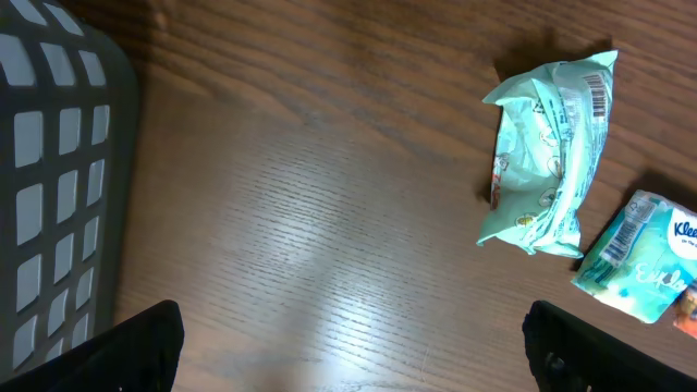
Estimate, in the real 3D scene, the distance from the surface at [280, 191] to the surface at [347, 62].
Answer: 9.7 centimetres
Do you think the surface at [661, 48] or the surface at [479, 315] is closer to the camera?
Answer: The surface at [661, 48]
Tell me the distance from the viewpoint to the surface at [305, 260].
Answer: 26.4 centimetres
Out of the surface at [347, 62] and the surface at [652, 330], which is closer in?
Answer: The surface at [347, 62]
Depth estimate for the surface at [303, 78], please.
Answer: 22.6 centimetres
